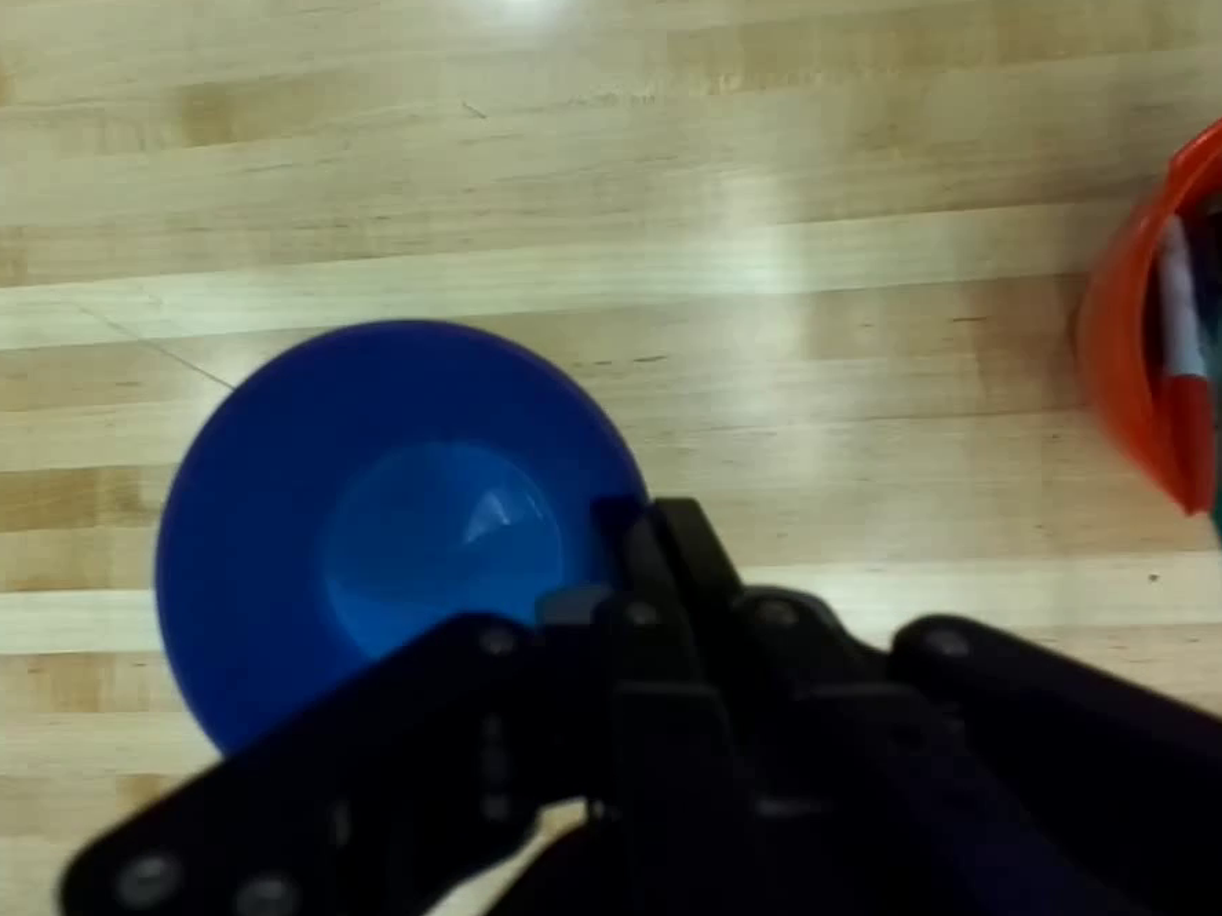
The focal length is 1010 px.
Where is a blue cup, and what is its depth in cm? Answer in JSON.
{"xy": [404, 463], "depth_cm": 19.6}
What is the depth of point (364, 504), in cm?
19.6
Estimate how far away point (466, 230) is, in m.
0.413
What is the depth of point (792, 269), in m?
0.393
